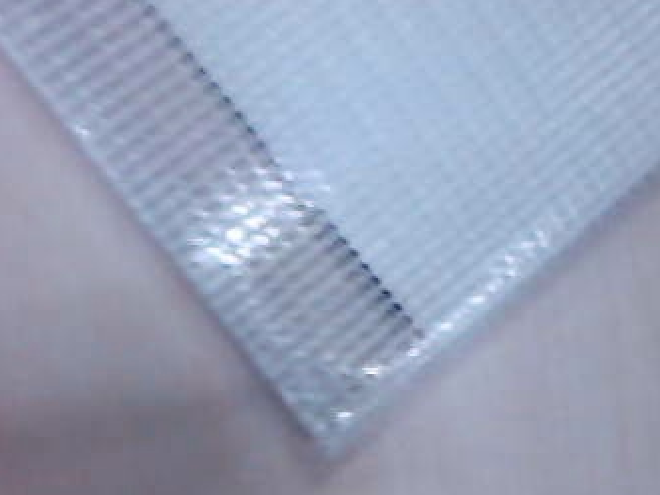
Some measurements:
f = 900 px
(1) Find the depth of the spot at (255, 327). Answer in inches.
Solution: 5.8 in, roughly.
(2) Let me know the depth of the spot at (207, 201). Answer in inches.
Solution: 5.6 in, roughly.
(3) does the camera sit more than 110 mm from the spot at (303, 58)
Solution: Yes
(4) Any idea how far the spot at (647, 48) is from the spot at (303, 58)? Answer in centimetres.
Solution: It comes to 6.5 cm.
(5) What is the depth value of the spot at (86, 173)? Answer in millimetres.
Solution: Depth: 139 mm.
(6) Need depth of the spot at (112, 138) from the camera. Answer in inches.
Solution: Roughly 5.5 in from the viewpoint.
